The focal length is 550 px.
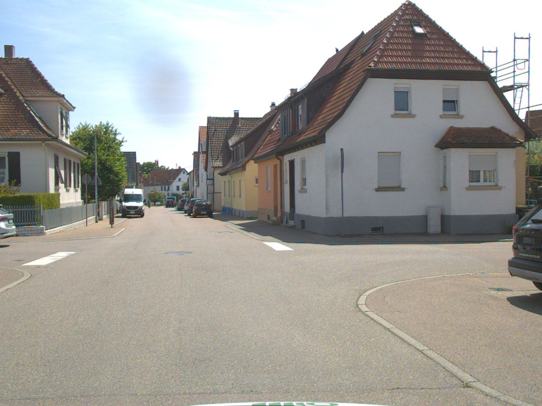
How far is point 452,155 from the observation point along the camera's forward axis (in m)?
21.7

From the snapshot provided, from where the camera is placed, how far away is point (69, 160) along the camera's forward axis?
34.5 meters

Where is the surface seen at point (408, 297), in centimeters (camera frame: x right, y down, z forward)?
(218, 144, 870)

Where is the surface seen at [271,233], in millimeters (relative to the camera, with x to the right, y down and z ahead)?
(34, 1244, 23277)

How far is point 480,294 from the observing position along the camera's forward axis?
9.05 m

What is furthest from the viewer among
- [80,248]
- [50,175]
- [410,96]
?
[50,175]

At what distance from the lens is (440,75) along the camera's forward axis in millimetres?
22148

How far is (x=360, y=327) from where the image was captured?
674 cm

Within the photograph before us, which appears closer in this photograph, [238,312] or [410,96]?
[238,312]

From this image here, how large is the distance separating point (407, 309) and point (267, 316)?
2055 mm

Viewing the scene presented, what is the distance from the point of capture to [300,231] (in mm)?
23341

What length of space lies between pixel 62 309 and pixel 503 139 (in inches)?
758

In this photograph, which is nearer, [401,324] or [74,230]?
[401,324]

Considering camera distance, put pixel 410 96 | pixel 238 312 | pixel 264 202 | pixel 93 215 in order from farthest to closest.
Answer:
pixel 93 215, pixel 264 202, pixel 410 96, pixel 238 312

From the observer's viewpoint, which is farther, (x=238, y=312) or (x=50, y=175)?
(x=50, y=175)

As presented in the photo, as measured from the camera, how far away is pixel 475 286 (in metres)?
9.87

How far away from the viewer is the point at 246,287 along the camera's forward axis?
9643 millimetres

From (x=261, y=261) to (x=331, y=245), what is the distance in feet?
15.0

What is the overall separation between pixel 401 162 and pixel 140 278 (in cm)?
1420

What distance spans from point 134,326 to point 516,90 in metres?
23.3

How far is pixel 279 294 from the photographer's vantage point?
9.00 metres

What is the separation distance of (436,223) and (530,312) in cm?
1470

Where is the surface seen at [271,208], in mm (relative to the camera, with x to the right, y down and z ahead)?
(58, 291, 31598)
